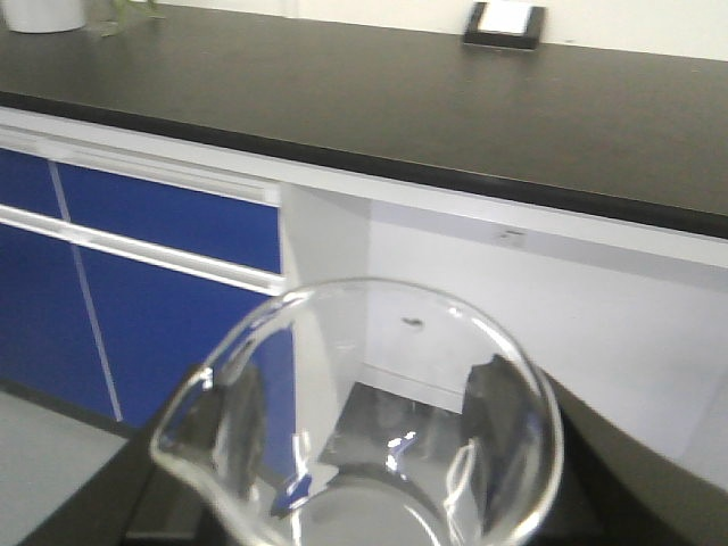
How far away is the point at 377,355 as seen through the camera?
12.4cm

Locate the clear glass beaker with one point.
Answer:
(342, 501)

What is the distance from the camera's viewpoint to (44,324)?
1.084 metres

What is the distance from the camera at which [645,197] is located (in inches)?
21.80

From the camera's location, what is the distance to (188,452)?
0.294 feet

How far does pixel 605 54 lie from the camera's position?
1094mm

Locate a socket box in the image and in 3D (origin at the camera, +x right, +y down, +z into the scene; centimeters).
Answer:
[503,23], at (28.0, -45.9, 112.7)

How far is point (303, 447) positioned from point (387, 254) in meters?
1.025

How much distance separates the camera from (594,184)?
22.65 inches

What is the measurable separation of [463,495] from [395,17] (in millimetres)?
1287

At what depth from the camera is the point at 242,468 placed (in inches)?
4.28

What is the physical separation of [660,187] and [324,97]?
451 mm

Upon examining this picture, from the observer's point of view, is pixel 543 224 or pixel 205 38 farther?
pixel 205 38

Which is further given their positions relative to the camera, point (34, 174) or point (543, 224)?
point (34, 174)

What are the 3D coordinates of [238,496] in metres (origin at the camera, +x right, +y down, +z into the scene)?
(-0.021, 0.042, 0.098)

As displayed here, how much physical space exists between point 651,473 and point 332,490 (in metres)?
0.068

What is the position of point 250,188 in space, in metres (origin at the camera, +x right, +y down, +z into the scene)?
(-0.147, -0.087, 0.745)

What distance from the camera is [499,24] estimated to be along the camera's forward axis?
112.7 cm

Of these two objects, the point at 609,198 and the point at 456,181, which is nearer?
the point at 609,198
